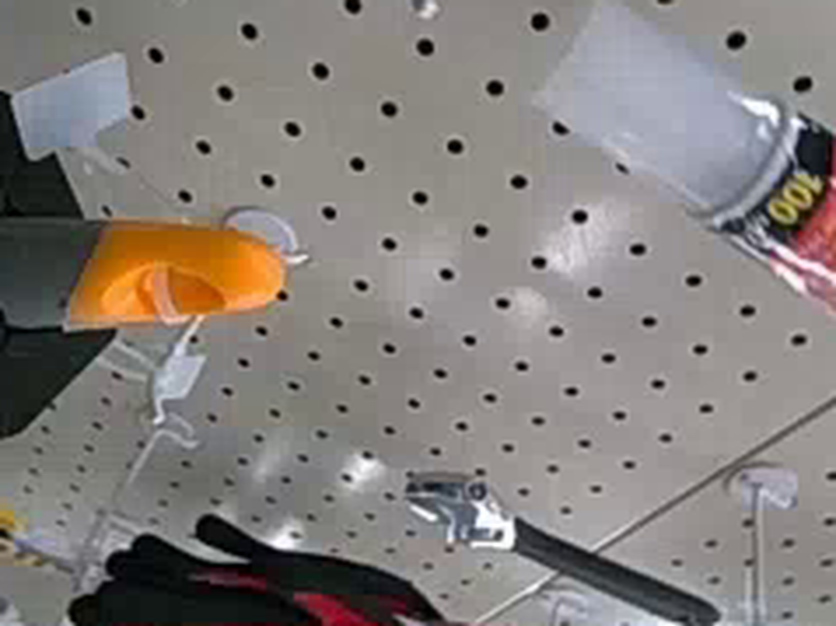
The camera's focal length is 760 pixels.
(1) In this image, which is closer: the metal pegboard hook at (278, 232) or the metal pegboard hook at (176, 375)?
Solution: The metal pegboard hook at (176, 375).
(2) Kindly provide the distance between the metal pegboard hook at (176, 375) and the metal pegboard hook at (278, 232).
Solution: 9 centimeters.
